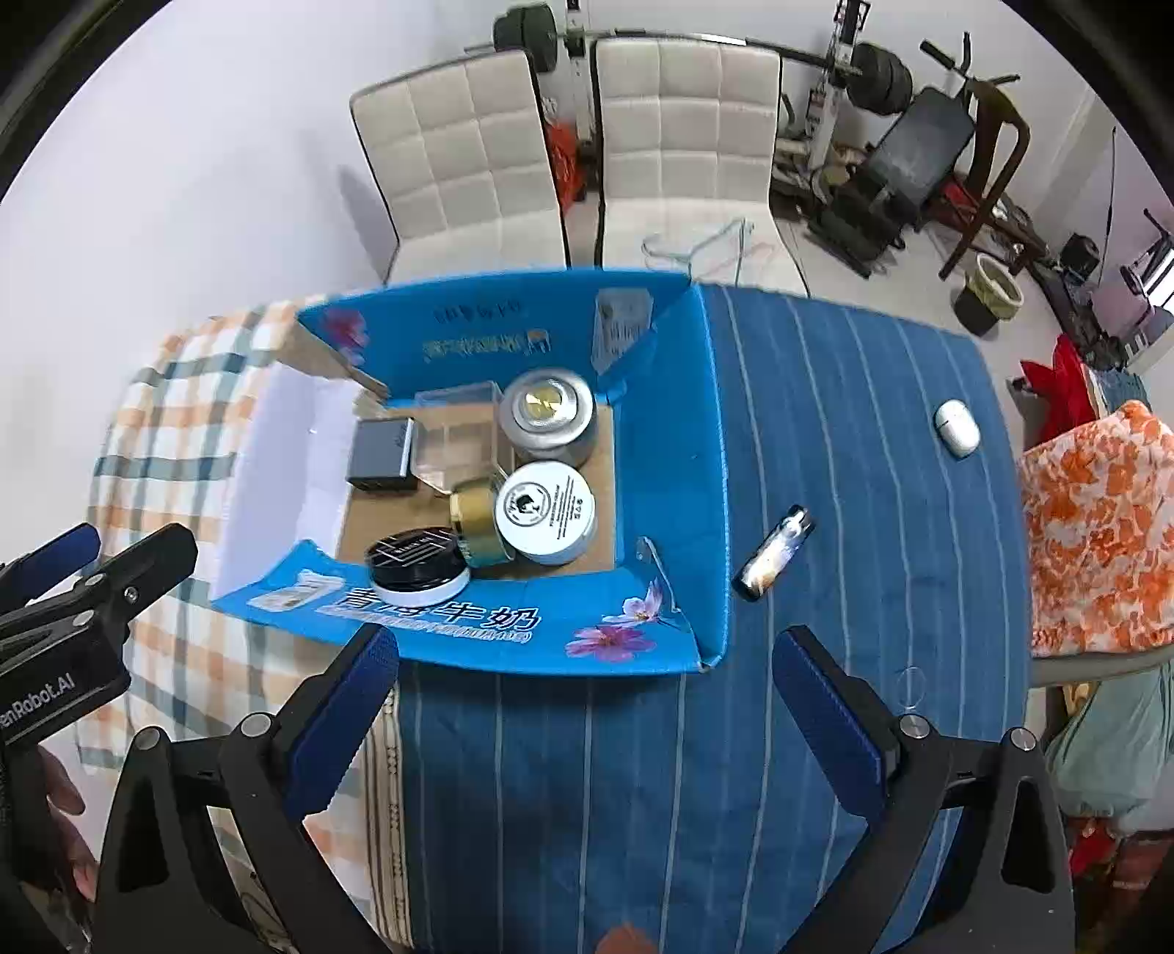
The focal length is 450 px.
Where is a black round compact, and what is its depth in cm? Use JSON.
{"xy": [419, 562], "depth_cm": 28.3}
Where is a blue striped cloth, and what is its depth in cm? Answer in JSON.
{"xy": [844, 456], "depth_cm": 34.2}
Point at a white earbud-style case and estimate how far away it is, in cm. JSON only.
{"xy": [956, 428], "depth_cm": 32.1}
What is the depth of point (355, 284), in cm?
99.7
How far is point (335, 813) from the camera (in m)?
0.283
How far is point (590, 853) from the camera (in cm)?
26.6
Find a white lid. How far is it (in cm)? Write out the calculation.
Position in the image: (545, 512)
Edge pixels: (545, 461), (545, 566)
Size in pixels = 566 − 461 = 105 px
Physical size ≈ 7.2 cm
Distance = focal length × physical size / size in pixels = 450 × 7.2 / 105 = 30.9 cm
